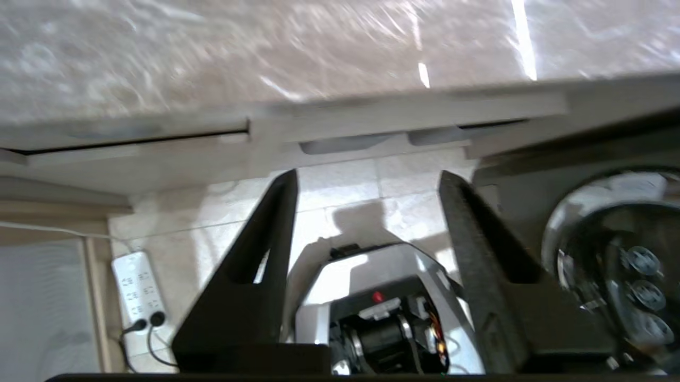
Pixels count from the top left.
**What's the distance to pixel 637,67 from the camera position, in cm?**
About 39.2 centimeters.

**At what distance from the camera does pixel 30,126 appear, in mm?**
About 232 millimeters.

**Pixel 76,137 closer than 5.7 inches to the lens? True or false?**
False.

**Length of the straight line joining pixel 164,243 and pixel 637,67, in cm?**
About 113.1 centimeters.

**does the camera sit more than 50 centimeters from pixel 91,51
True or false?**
False.

